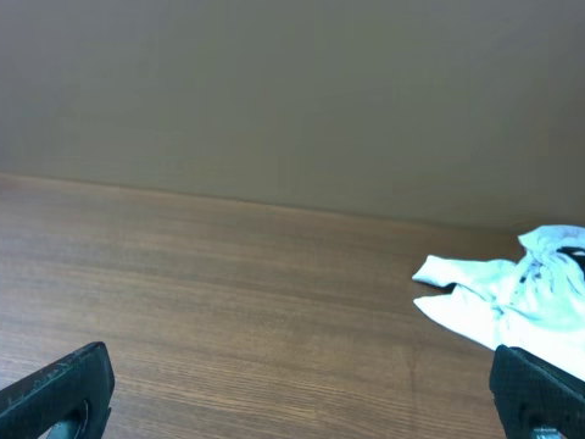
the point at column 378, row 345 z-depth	36.5 centimetres
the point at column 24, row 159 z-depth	68.4 centimetres
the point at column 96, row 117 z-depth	63.1 centimetres
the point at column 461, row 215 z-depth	60.3 centimetres
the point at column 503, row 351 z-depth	8.9 centimetres
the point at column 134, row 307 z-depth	39.9 centimetres
